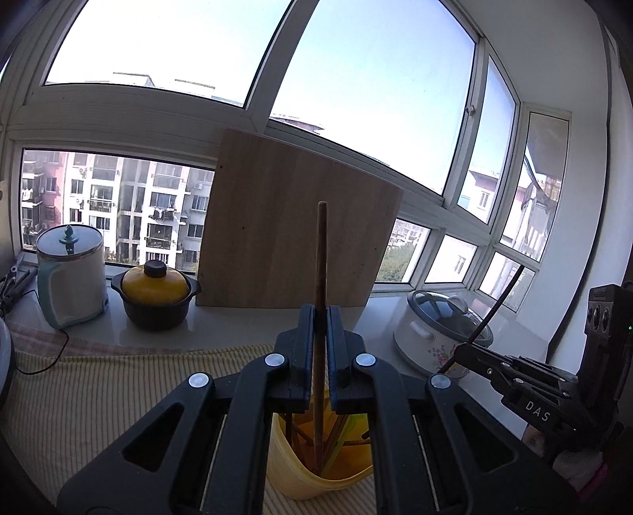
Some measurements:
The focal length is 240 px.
What's the distance from my viewpoint to the point at <390, 48>? Reply in plain English.
Roughly 602 mm from the viewpoint.

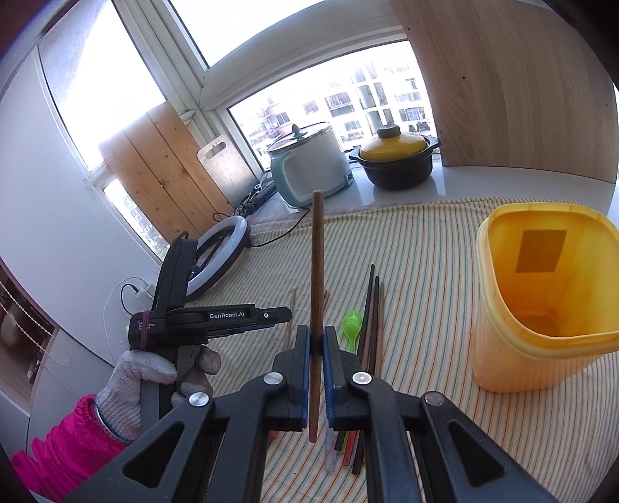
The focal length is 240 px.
What's the distance from my viewpoint to the point at <244, 368>? Reply in plain English.
Roughly 303 mm from the viewpoint.

